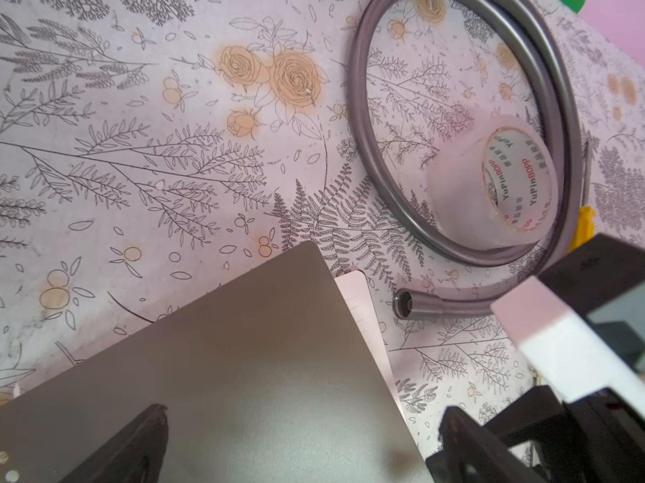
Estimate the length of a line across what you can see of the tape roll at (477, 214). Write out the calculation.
Physical span ≈ 10.5 cm
Opposite edges: (430, 196), (554, 171)
Span in pixels = √((554 - 430)² + (196 - 171)²) = 126 px
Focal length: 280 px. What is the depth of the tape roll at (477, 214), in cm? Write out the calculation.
Depth = focal length × physical span / span in pixels = 280 × 10.5 / 126 = 23.3 cm
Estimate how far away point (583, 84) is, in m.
0.338
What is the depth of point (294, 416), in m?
0.166
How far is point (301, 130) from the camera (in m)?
0.206
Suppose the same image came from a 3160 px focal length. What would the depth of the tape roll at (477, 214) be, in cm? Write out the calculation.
Depth = focal length × physical span / span in pixels = 3160 × 10.5 / 126 = 263.3 cm
